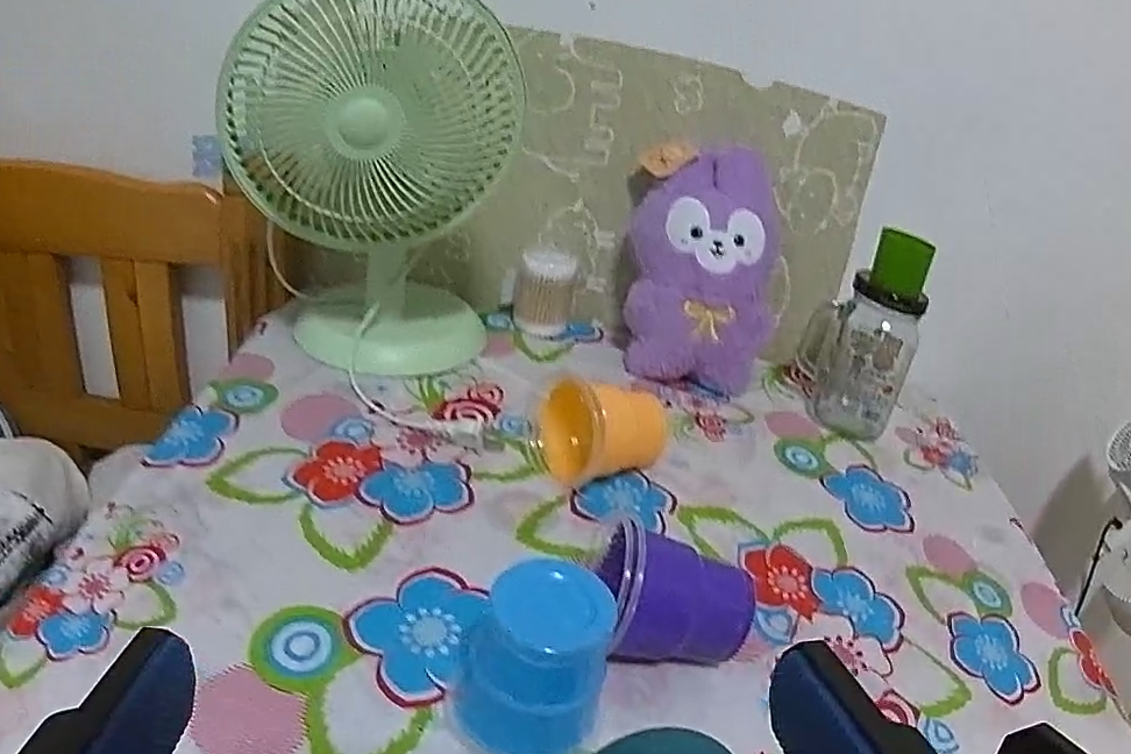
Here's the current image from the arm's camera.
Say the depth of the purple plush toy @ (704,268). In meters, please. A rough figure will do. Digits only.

0.59

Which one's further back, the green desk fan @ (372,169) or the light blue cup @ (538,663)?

green desk fan

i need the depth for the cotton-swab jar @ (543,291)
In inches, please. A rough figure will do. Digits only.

26

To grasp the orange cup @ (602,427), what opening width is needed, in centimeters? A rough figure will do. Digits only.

6

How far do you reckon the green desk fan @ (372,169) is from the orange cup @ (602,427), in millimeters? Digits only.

231

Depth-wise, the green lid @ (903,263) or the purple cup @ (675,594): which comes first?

purple cup

